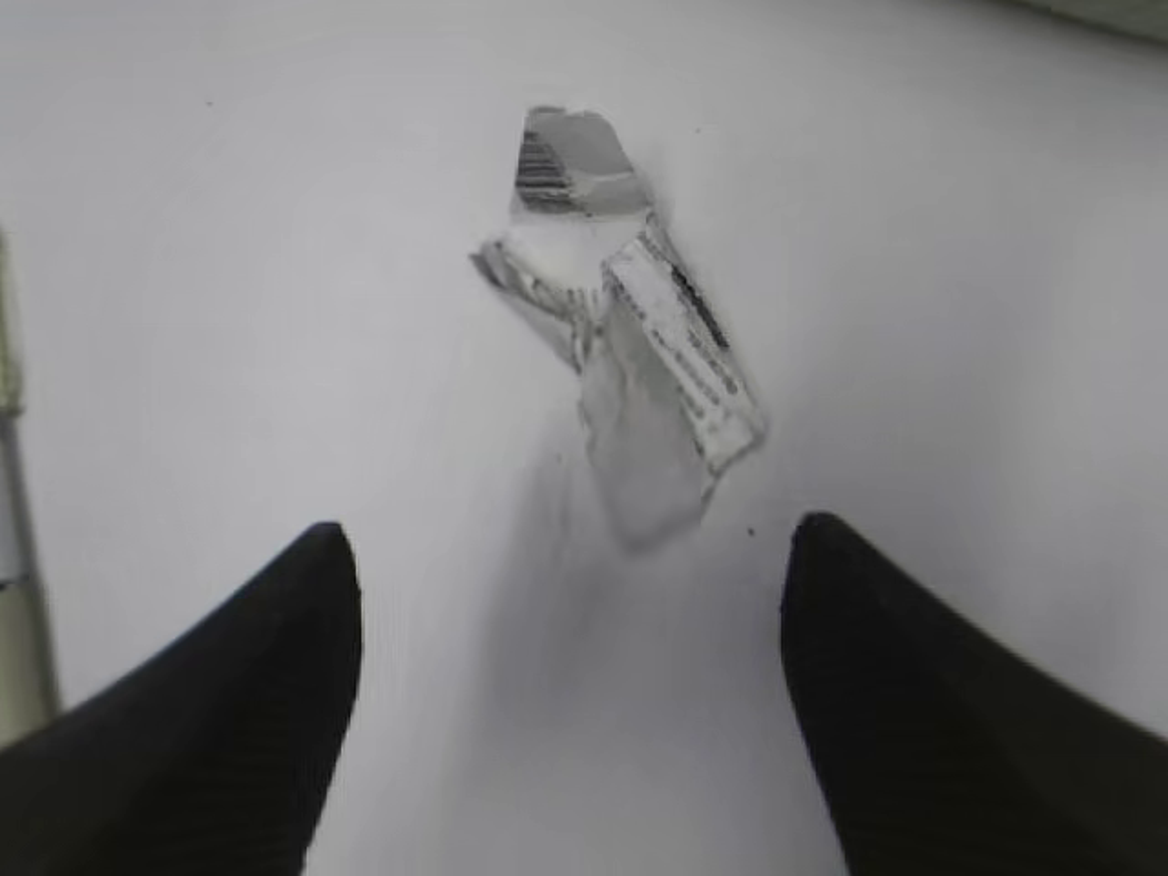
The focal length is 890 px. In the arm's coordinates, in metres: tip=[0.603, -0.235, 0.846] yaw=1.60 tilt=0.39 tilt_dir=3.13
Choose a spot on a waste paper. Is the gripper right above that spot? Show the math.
Waste paper: at (621, 365)
Going straight down, the gripper lands at: (569, 526)
Offset right in the image ≈ 0.010 m
Offset up in the image ≈ 0.032 m
Image right, in the arm's axes = (cos(yaw), sin(yaw)) = (cos(1.60), sin(1.60)) = (-0.029, 1.000)
Image up, in the arm's axes = (-sin(yaw), cos(yaw)) = (-1.000, -0.029)
Move = offset right × image right + offset up × image up = 0.010 × (-0.029, 1.000) + 0.032 × (-1.000, -0.029) = (-0.032, 0.009) m
Goal = tip + move = (0.603, -0.235) + (-0.032, 0.009) = (0.571, -0.226) m
Length of the move = √((-0.032)² + 0.009²) = 0.033 m
Lined up (within 0.02 m)? 0.033 ≥ 0.02, so no
